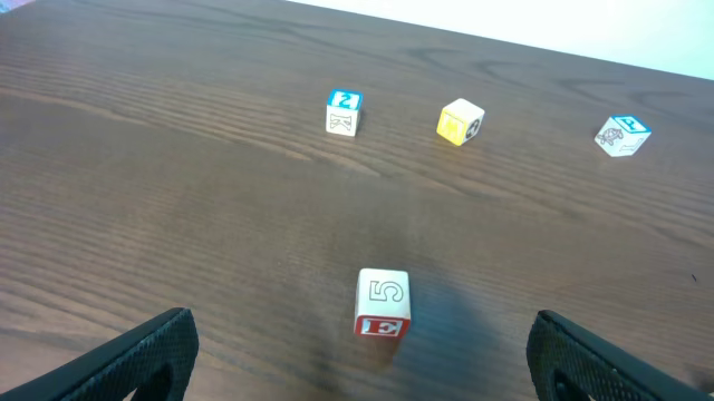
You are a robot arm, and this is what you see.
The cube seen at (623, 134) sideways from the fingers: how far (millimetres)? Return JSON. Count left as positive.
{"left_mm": -260}
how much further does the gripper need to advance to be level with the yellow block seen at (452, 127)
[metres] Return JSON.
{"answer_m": 0.275}
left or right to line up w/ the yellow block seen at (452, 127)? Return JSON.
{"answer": "right"}
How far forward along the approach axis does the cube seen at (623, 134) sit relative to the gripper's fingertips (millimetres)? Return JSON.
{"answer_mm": 276}
